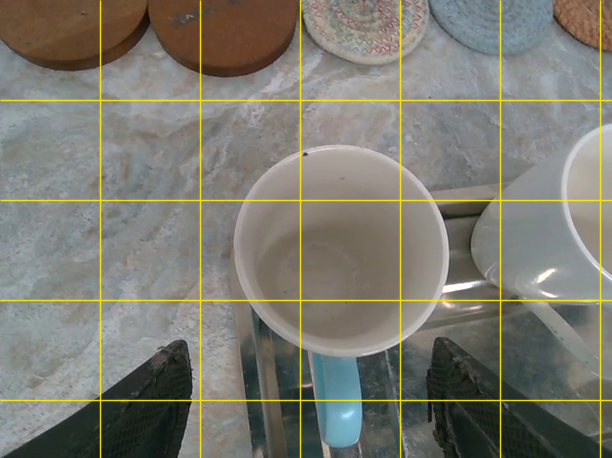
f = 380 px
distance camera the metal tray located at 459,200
approximately 25.5cm
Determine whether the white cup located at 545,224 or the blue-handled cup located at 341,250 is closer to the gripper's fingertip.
the white cup
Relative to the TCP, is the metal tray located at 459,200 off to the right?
yes
